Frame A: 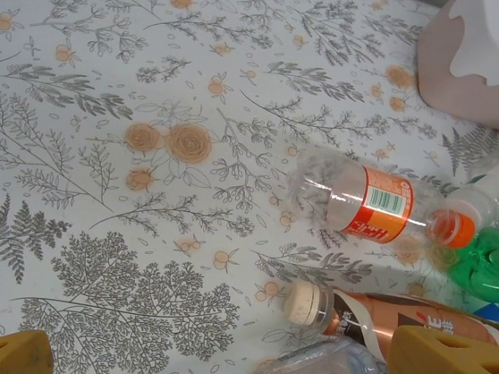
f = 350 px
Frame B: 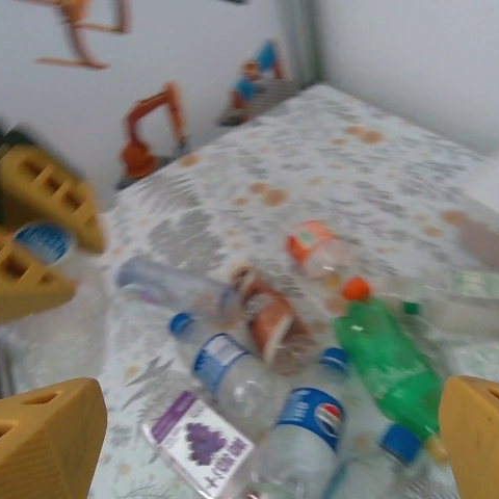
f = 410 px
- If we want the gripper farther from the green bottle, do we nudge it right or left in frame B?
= left
